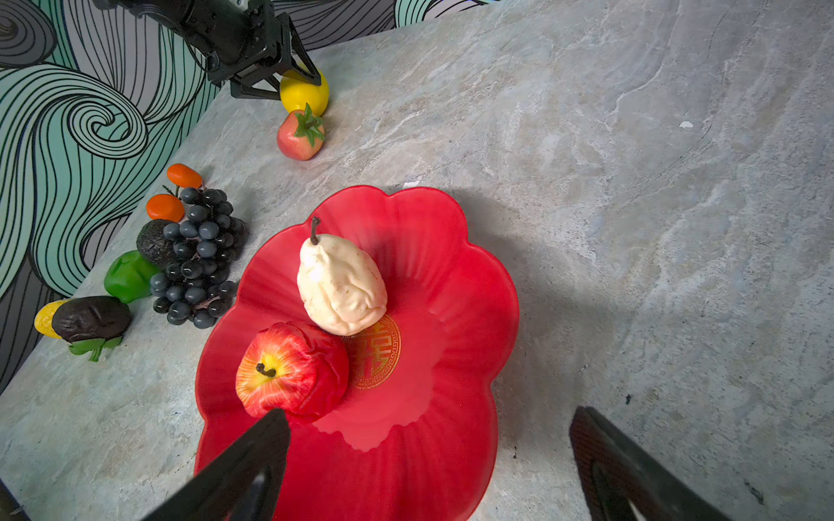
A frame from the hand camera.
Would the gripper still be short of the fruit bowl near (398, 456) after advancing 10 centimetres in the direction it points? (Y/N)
N
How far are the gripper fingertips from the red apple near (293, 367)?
14 centimetres
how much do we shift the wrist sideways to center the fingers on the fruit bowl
Left by 2 centimetres
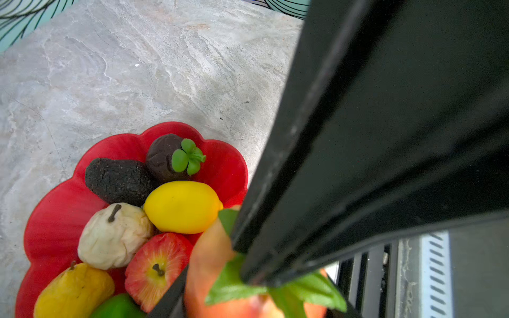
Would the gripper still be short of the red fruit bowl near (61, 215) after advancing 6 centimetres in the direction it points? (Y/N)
Y
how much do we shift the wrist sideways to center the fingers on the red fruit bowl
Left by 22 centimetres
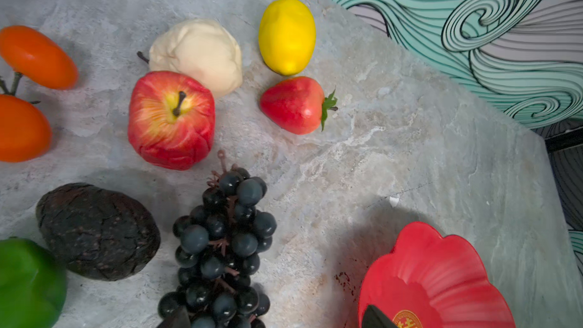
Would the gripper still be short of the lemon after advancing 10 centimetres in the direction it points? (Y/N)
Y
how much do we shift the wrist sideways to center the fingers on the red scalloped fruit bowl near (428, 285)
Right by 20 centimetres
